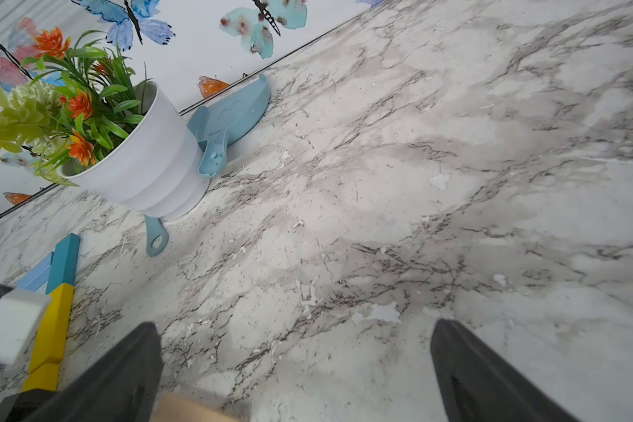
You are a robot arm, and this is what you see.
- how far till the fingertips are even with the teal block at (65, 255)
Answer in centimetres.
- 24.3 centimeters
- Should the end effector go left or right so it's aligned with the teal block at (65, 255)?
- left
- How far is the yellow block at (51, 337) from where the fingertips are in centimetres?
- 35.7 centimeters
